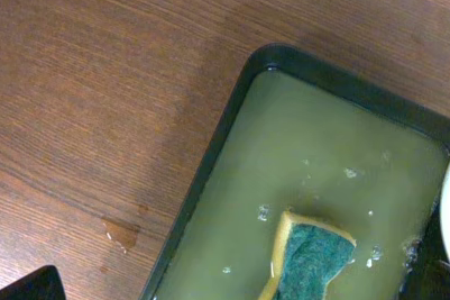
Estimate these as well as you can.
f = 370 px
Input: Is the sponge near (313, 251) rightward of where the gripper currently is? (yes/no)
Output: Yes.
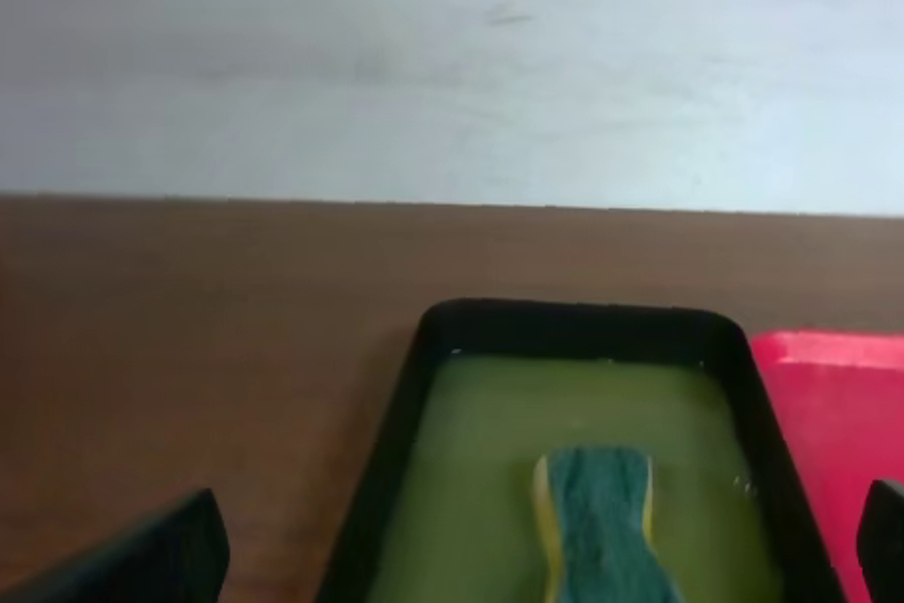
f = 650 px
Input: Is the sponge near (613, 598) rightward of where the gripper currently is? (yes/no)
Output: Yes.
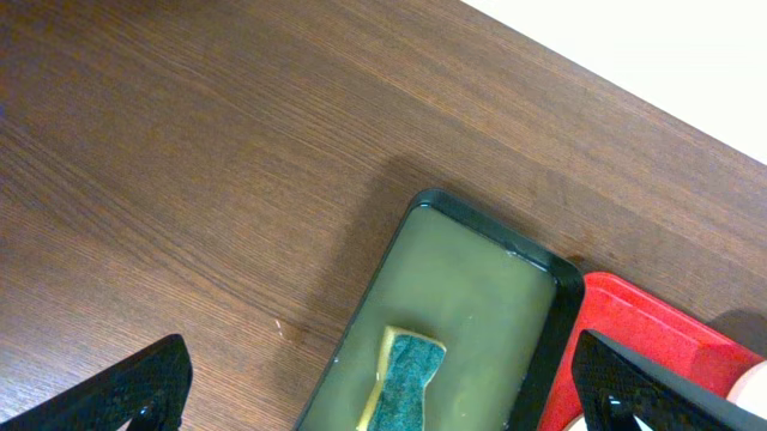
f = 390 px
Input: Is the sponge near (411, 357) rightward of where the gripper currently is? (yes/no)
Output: Yes.
